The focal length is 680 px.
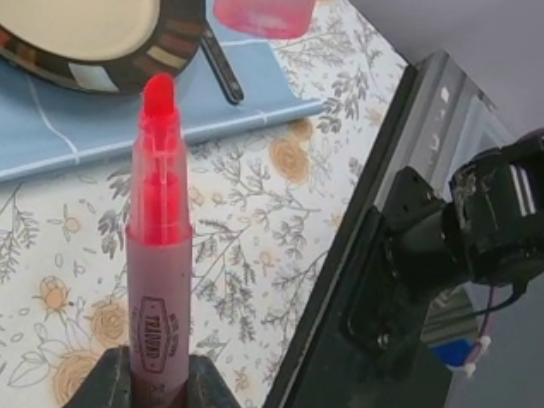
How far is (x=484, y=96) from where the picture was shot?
795mm

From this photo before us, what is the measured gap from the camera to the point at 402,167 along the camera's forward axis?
0.635 meters

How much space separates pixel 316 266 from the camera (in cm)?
51.6

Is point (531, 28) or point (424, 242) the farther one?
point (531, 28)

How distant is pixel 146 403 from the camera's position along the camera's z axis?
0.120 meters

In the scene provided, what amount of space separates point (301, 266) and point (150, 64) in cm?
18.0

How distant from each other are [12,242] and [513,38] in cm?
57.1

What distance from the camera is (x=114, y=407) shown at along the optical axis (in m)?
0.101

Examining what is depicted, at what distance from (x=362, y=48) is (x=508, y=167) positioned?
0.249 metres

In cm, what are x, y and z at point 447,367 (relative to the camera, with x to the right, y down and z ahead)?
(14.2, 13.5, 56.6)

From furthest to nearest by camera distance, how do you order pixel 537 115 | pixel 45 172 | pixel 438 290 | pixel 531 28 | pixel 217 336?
1. pixel 537 115
2. pixel 531 28
3. pixel 438 290
4. pixel 217 336
5. pixel 45 172

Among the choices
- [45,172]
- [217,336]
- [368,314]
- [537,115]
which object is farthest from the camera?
[537,115]

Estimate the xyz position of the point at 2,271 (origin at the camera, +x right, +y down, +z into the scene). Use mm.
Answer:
(-147, 36, 351)

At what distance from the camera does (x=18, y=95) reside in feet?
1.317

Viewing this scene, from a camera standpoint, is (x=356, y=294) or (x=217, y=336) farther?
(x=356, y=294)

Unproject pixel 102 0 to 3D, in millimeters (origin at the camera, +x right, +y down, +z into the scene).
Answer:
(-117, -139, 468)

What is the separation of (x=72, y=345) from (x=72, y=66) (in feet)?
0.572

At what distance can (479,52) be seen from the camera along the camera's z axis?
764 mm

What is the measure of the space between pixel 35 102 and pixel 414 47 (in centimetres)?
47.7

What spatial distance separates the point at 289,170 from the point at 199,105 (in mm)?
89

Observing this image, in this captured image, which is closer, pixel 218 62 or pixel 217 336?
pixel 217 336

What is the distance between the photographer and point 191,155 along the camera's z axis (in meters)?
0.480

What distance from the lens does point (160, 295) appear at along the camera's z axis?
11.1 centimetres
